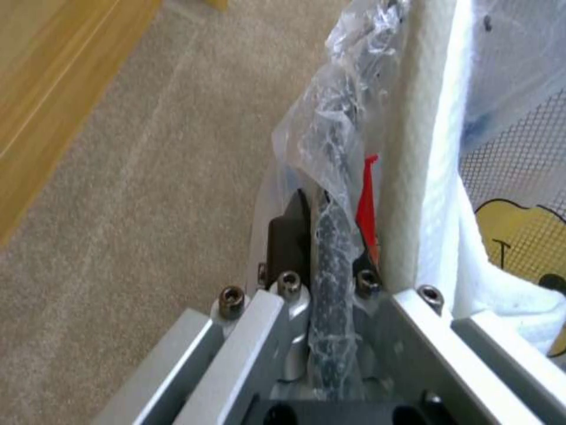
<question>Depth to the yellow printed scrap at <519, 236>, please. [centimetres] Digits only.</question>
<answer>21.0</answer>
<question>Looking at this photo, what's the depth of the spot at pixel <68, 211>, in centimetres? Digits only.</question>
<answer>44.0</answer>
<question>depth of the spot at pixel <115, 241>
[centimetres] Digits only.</question>
<answer>44.5</answer>
<question>What is the distance between the spot at pixel <207, 54> and the yellow printed scrap at <519, 236>, measured point to point, in centimetres? Digits only.</question>
<answer>59.7</answer>
<question>Depth of the spot at pixel <201, 164> from the viewer, in centimetres? Digits only.</question>
<answer>52.9</answer>
<question>Of the two, the spot at pixel <239, 354> and the spot at pixel <134, 35>, which is closest to the camera?</question>
<answer>spot at pixel <239, 354></answer>
<question>Of the two, the spot at pixel <165, 171> and the spot at pixel <207, 54>, which is closest to the camera?</question>
<answer>spot at pixel <165, 171></answer>
